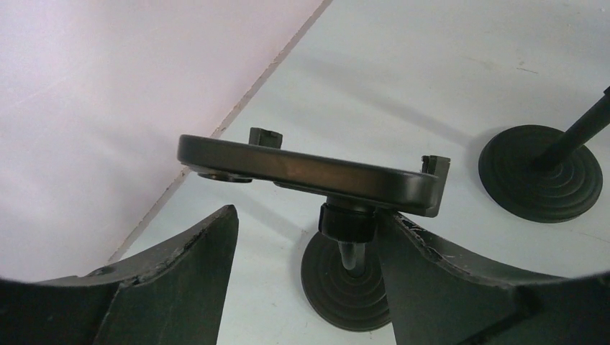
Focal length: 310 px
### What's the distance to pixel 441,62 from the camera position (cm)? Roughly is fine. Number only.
43

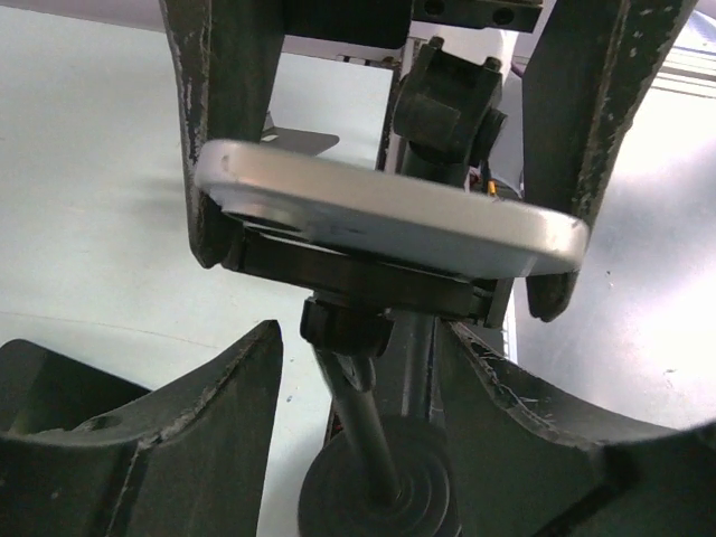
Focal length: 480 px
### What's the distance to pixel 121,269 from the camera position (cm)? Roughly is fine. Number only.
41

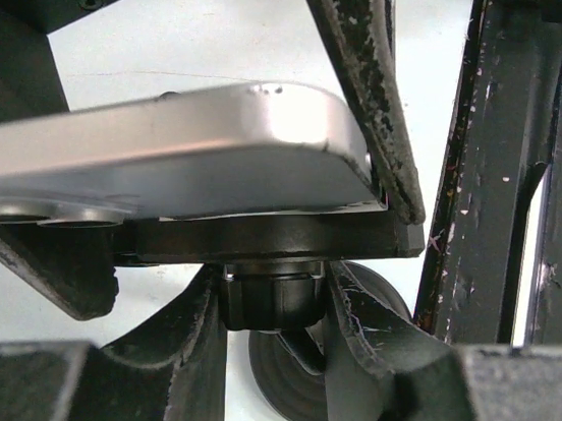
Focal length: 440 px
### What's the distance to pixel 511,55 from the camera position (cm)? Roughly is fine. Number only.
34

